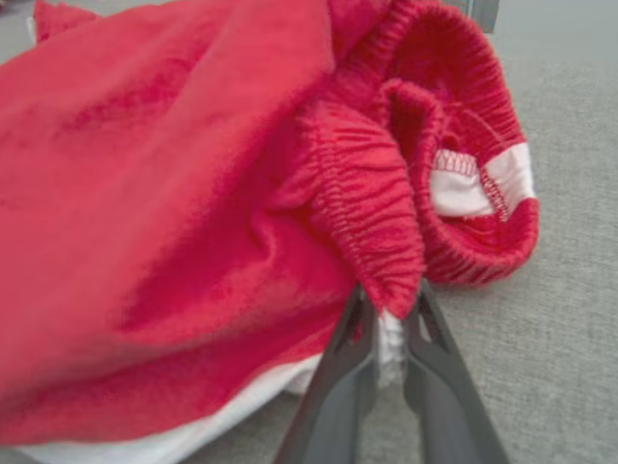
Please report the distance between the lens and the waistband @ (375, 208). Tell me briefly. Answer 'none' if you can't see it.

Somewhere near 9.4 centimetres.

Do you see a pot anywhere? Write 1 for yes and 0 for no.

0

Find the distance between point (559, 60) and point (378, 124). Tell me briefly.

It's about 18.9 centimetres.

